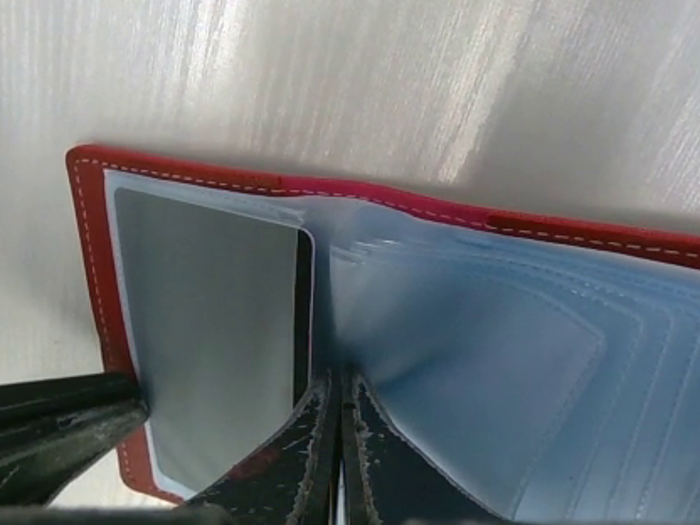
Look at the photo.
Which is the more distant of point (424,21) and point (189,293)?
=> point (189,293)
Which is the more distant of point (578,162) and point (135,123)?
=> point (135,123)
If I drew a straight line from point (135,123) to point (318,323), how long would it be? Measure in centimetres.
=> 6.2
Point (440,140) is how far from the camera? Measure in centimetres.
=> 12.5
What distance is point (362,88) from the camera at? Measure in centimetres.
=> 12.8
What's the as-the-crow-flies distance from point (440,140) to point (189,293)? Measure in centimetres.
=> 6.9
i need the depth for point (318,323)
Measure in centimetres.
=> 14.3
